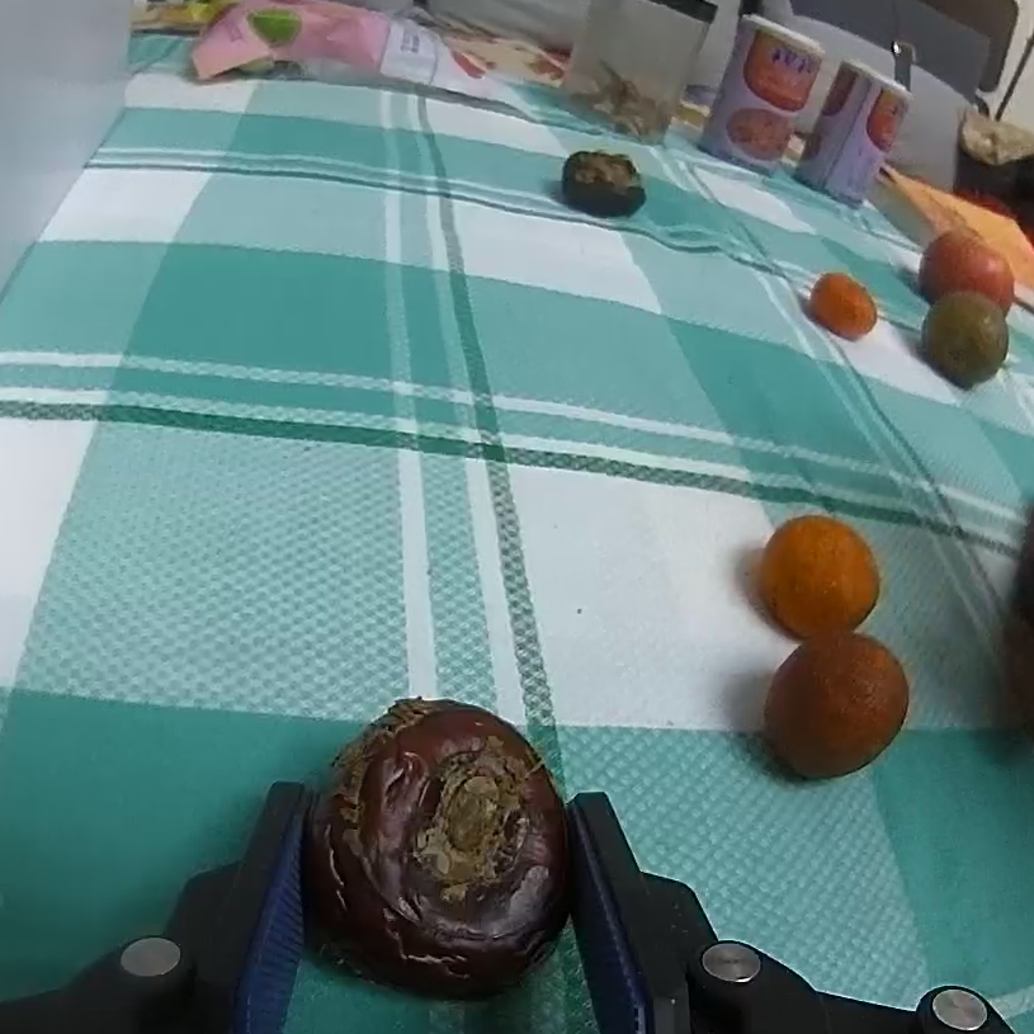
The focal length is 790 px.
Looking at the dark purple round fruit seen at (433, 868), how wide is it?
Answer: about 37 millimeters
Pick the farther one: the green fruit seen at (962, 330) or the dark purple round fruit seen at (433, 868).
Answer: the green fruit
